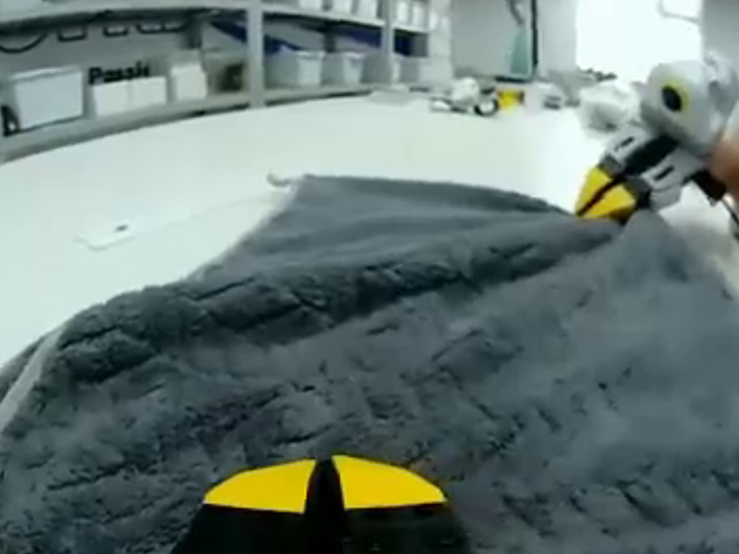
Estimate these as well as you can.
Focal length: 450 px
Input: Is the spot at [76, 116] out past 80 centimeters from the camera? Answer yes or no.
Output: yes
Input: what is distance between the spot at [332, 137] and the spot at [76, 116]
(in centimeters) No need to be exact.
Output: 186 centimeters
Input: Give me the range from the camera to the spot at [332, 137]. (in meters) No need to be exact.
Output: 0.67 meters
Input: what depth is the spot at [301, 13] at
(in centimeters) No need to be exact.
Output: 252 centimeters
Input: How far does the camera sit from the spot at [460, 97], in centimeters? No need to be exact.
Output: 110 centimeters
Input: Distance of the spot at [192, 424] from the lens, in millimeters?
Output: 133 millimeters
